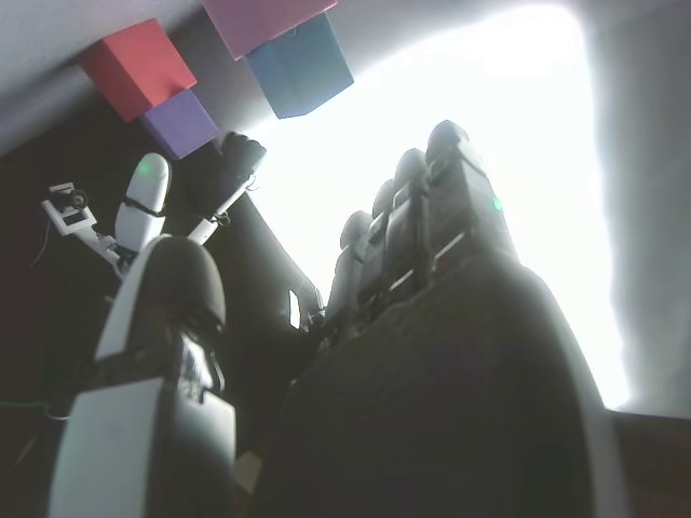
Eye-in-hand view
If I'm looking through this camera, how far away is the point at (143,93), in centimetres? 34.2 cm
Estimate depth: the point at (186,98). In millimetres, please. 372 mm
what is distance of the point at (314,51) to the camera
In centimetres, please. 26.3 cm
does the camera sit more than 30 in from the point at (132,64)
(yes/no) no
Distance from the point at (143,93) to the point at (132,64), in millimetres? 27 mm
